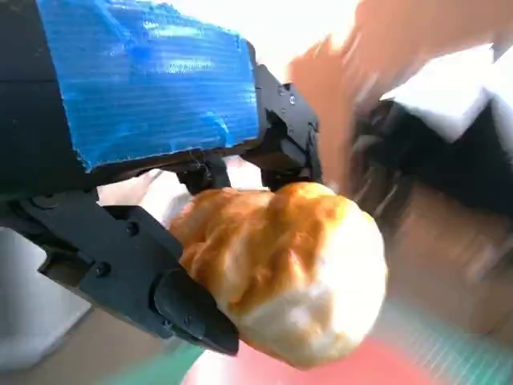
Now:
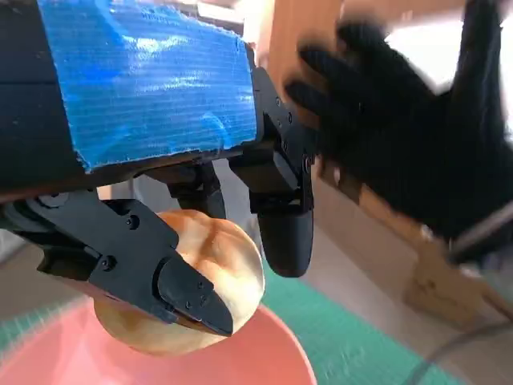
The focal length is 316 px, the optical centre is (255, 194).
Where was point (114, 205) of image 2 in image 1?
on the gripper
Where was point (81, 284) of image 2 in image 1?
on the gripper
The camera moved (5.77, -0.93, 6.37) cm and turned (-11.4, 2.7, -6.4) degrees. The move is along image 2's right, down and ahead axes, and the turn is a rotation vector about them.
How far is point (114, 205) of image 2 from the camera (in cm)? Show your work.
Same point in image 1: it moves with the camera, so can't triangulate
Depth by eye ≈ 8.1 cm
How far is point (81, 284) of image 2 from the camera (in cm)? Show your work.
Same point in image 1: it moves with the camera, so can't triangulate
Depth by eye ≈ 7.3 cm
